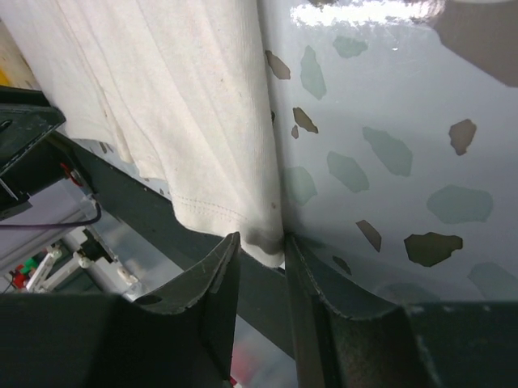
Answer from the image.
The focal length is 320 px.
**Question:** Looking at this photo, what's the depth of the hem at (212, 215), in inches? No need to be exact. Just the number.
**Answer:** 6

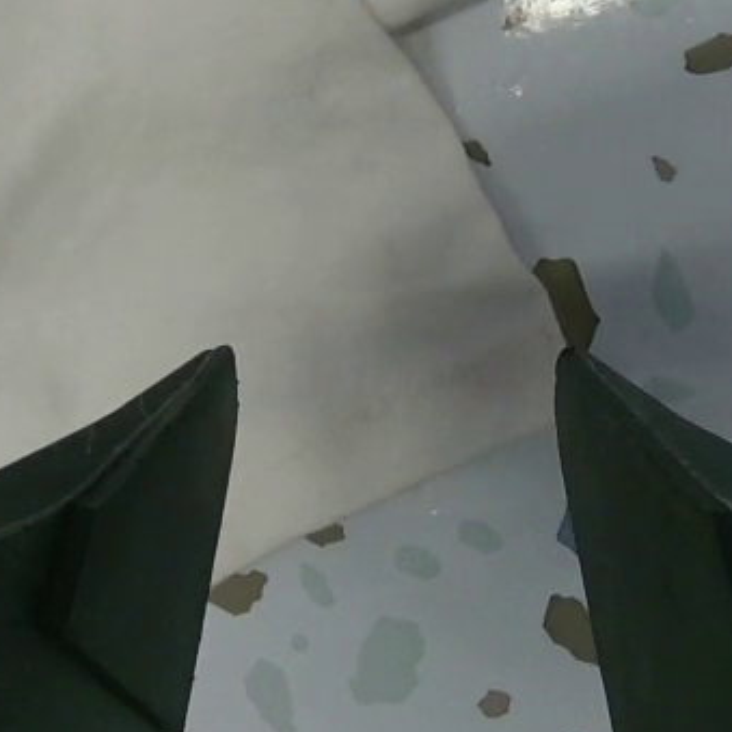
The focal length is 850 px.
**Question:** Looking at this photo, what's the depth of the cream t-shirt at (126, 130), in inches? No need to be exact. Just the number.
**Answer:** 7

